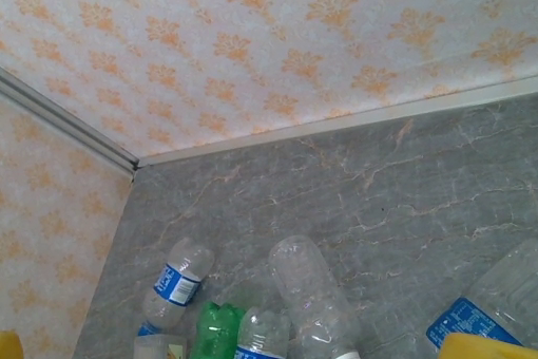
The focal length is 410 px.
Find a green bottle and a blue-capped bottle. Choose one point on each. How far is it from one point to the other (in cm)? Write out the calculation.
Green bottle: at (212, 354), depth: about 47.9 cm
Blue-capped bottle: at (189, 261), depth: about 58.1 cm
Gap in the image plane: about 9.9 cm
Depth gap = 58.1 - 47.9 = 10.2 cm
Straight-line distance = sqrt(gap in the image plane^2 + depth gap^2) = sqrt(9.9^2 + 10.2^2) = 14.2 cm
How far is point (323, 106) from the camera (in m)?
0.60
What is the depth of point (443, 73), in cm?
49.1
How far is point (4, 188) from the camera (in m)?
0.73
